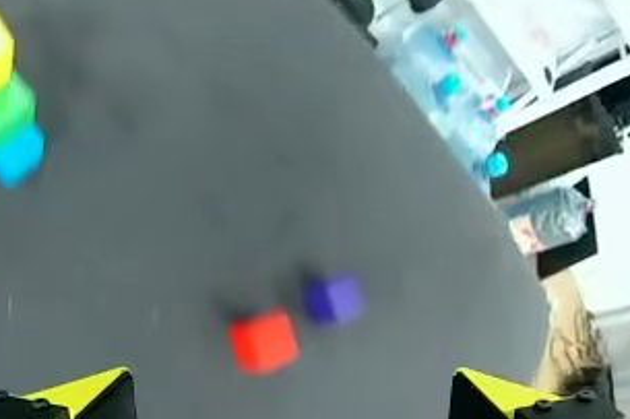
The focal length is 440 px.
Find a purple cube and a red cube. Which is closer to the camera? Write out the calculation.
Purple cube: pixel (333, 300), depth ≈ 32.0 cm
Red cube: pixel (265, 345), depth ≈ 27.9 cm
Comparison: 27.9 < 32.0
Answer: red cube
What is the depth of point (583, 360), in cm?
219.0
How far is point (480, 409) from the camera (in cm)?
9.1
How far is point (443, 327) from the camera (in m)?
0.429
